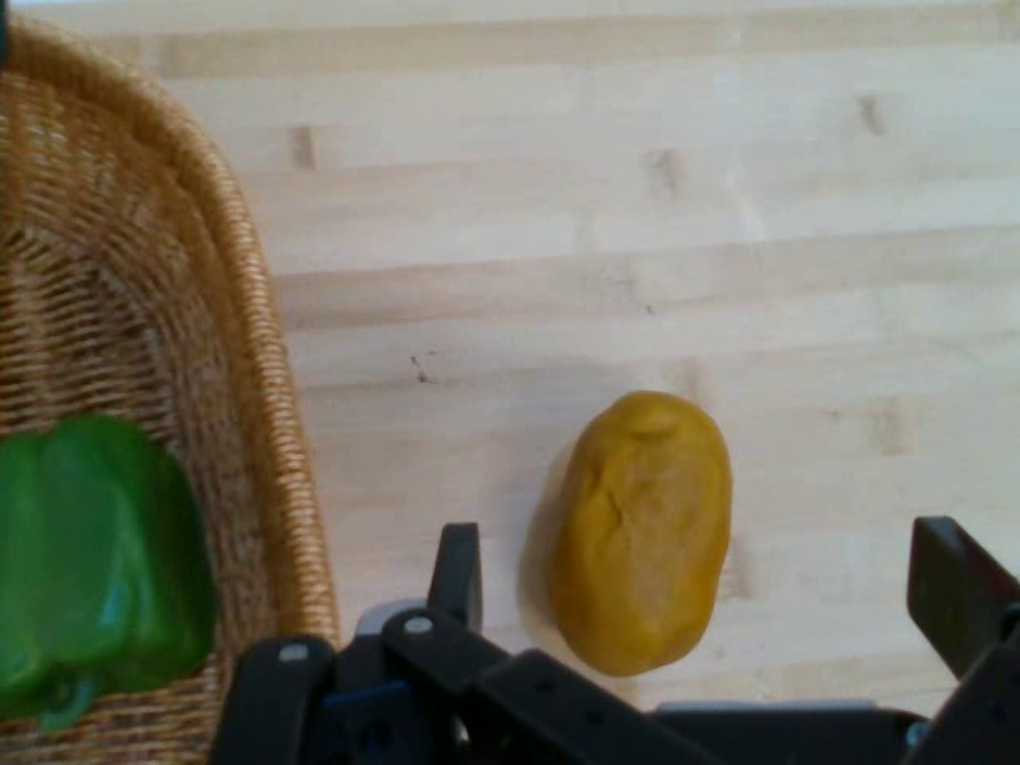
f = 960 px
What's the actual width across the yellow fruit at (x=631, y=574), in inches? Answer: 2.0
I'm curious how long the yellow fruit at (x=631, y=574) is. Report lengths in inches. Answer: 3.6
Estimate the camera's range to the pepper at (x=107, y=593). Report lengths in inches. Answer: 10.5
